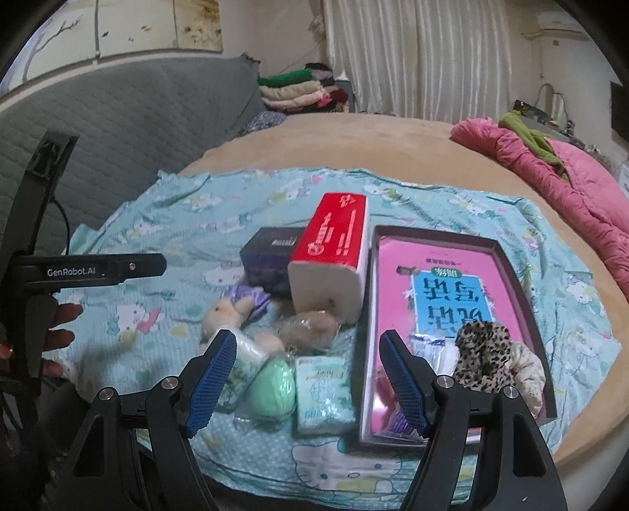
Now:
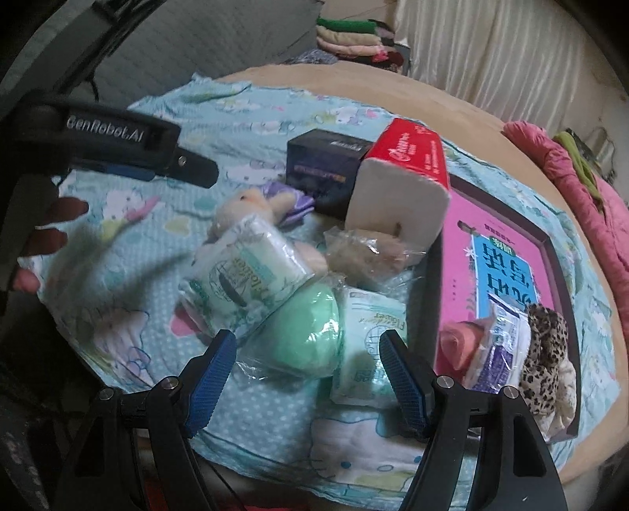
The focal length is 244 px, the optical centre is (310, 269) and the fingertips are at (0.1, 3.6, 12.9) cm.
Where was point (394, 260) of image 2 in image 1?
[325, 331]
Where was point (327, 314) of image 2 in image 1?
[281, 379]
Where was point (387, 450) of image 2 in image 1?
[351, 462]
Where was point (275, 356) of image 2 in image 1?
[256, 410]
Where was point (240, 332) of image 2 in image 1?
[233, 399]
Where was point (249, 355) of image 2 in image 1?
[241, 413]
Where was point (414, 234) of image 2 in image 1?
[344, 303]
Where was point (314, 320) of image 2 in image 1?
[273, 384]
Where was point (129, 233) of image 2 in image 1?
[144, 341]
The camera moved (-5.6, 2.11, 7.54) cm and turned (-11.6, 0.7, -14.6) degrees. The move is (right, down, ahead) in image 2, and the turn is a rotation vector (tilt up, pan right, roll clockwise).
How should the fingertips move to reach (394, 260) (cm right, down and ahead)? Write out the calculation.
Same point in image 1: (325, 331)
Lens distortion: small
Corrected for the turn = (325, 331) rotated by (11.6, -0.7, 14.6) degrees = (312, 282)
Parallax in x = 312 - 394 = -82 px
Pixels from centre = 312 - 310 = 2 px
Depth = (focal length × move right - pixels from centre × move ahead) / parallax = (244 × (-5.6) - 2 × 7.54) / (-82) = (-1366.4 - 15.08) / (-82) = -1381.48 / (-82) = 16.8 cm
Right of the camera ≈ 6.0 cm
Down from the camera ≈ -0.6 cm
Offset = (right, down, depth) - fingertips = (6.0, -0.6, 16.8) - (0.1, 3.6, 12.9) = (5.9, -4.2, 3.9) cm
If I closed now, would that point be between the fingertips? no
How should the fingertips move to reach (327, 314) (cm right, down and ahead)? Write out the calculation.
Same point in image 1: (281, 379)
Lens distortion: too large to triangulate
Estimated depth ≈ 13.6 cm
Right of the camera = (x - centre x) × depth / focal length = (327 - 310) × 13.6 / 244 = 0.9 cm
Down from the camera = (y - centre y) × depth / focal length = (314 - 269) × 13.6 / 244 = 2.5 cm
Offset = (right, down, depth) - fingertips = (0.9, 2.5, 13.6) - (0.1, 3.6, 12.9) = (0.8, -1.1, 0.7) cm
If I closed now, would that point be between the fingertips? maybe
